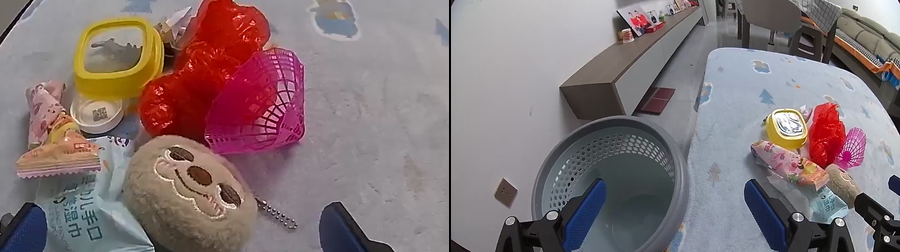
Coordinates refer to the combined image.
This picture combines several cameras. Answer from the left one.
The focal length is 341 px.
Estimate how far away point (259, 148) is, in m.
0.202
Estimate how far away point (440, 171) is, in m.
0.205
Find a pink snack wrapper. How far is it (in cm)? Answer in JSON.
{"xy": [55, 142], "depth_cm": 17.2}
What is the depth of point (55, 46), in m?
0.308
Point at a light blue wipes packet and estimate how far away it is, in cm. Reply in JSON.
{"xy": [93, 230], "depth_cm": 15.3}
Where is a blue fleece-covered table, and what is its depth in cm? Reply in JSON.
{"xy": [375, 131], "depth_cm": 23.2}
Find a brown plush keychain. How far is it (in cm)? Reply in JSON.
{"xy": [190, 200], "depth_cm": 15.5}
